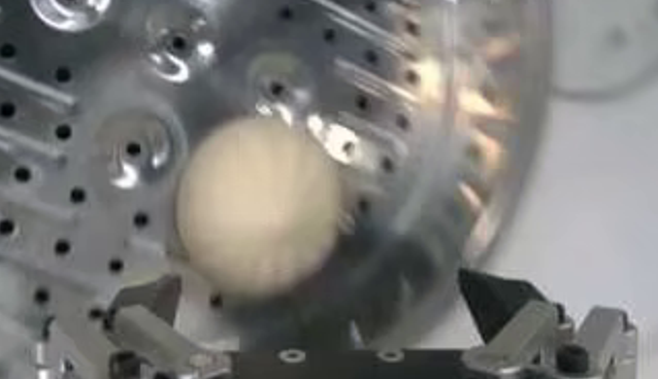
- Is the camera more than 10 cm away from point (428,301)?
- Yes
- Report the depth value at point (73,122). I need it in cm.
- ~28.9 cm
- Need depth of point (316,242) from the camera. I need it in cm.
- ~28.6 cm
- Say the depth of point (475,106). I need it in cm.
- ~32.1 cm
